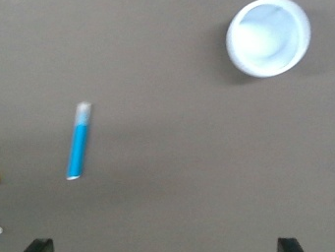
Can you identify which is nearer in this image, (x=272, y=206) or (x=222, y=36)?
(x=222, y=36)

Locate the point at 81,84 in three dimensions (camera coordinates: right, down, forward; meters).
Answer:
(-0.133, -0.065, 0.594)

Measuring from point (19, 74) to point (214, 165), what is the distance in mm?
340

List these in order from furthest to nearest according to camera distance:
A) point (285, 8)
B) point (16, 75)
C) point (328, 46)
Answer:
1. point (16, 75)
2. point (328, 46)
3. point (285, 8)

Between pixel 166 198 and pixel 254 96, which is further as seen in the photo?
pixel 166 198

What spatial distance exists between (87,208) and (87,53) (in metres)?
0.266

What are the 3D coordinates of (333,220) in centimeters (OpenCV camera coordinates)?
(27.1, 15.3, 61.2)

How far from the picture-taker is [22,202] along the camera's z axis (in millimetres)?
677

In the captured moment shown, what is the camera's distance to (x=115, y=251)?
0.685 meters

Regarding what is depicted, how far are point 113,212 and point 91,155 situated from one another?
0.358ft

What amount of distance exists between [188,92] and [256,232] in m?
0.265

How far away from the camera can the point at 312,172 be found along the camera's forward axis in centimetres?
59.1

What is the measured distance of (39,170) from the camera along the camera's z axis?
2.137ft

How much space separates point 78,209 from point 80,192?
33 mm

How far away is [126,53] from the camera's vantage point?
1.869ft

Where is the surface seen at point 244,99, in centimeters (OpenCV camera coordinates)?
(11.5, -4.1, 56.8)

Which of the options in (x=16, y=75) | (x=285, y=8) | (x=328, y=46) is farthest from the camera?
(x=16, y=75)

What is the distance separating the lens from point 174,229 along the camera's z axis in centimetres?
65.5

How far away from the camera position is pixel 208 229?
2.121ft

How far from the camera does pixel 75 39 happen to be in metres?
0.573

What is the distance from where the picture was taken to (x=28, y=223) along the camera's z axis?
2.260ft

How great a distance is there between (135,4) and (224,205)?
1.136 feet

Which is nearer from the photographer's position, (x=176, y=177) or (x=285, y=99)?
(x=285, y=99)
